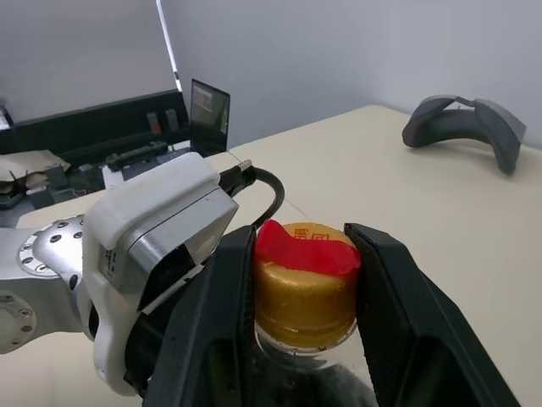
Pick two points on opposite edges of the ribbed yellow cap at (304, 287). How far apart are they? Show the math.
True span ≈ 3.5 cm
Opposite edges: (299, 351), (310, 223)
Apparent span = sqrt((310 - 299)^2 + (351 - 223)^2) = 128 px
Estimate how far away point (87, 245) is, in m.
0.11
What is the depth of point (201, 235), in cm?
11.1
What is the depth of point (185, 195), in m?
0.11
